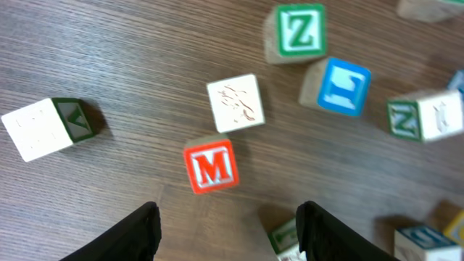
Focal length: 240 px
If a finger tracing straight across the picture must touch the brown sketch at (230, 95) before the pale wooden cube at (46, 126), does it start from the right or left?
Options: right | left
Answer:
right
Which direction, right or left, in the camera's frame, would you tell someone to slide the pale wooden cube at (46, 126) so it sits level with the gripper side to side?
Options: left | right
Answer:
right
